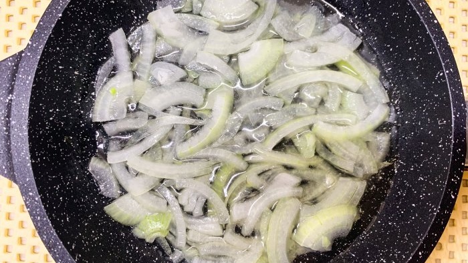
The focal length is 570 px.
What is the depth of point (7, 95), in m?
0.32
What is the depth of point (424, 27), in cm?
32.8
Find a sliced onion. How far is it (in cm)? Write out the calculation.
Pixel: (313, 78)
Endpoints: (265, 87), (360, 81)
Apparent size = sqrt((360 - 265)^2 + (87 - 81)^2) = 95 px
Real size: about 6.0 cm
Distance = focal length * real size / apparent size = 570 * 6.0 / 95 = 36.0 cm
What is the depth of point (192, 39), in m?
0.37
